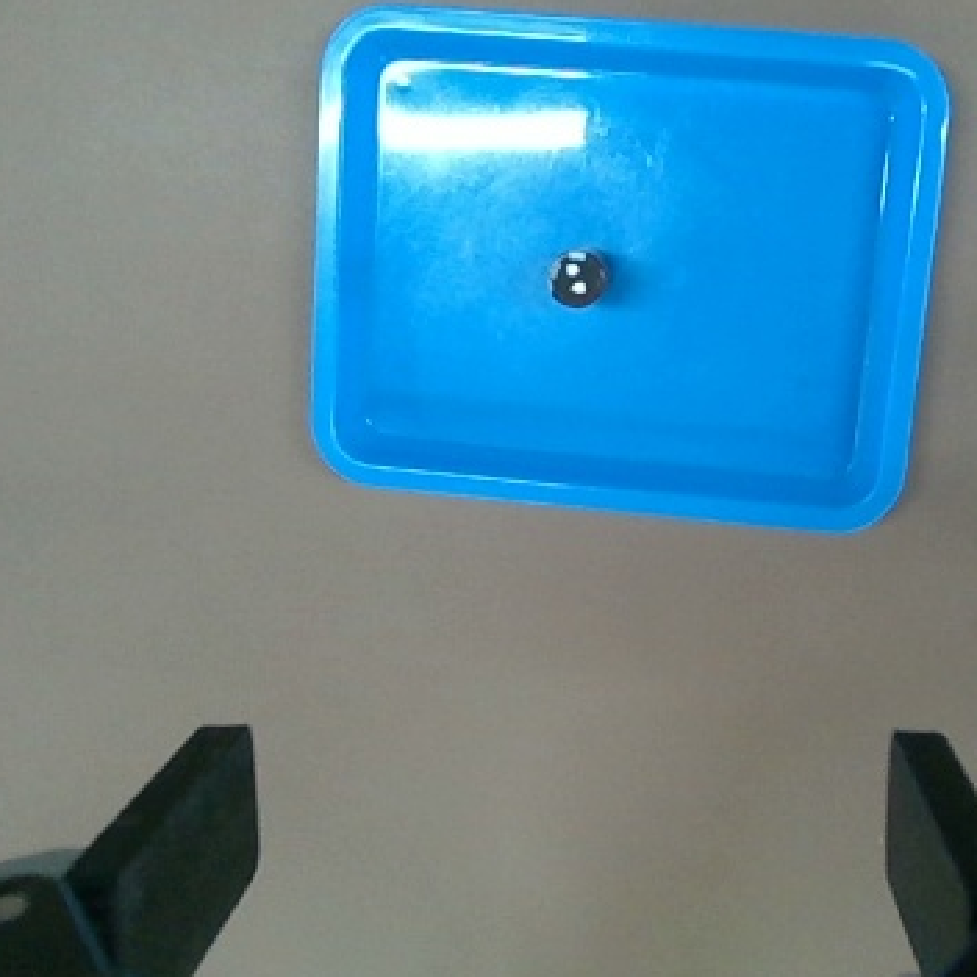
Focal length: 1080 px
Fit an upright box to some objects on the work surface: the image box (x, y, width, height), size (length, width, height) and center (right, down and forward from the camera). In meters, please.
1. blue plastic tray: [311, 8, 638, 522]; [0.333, 0.263, 0.031]; [0.072, -0.120, 0.585] m

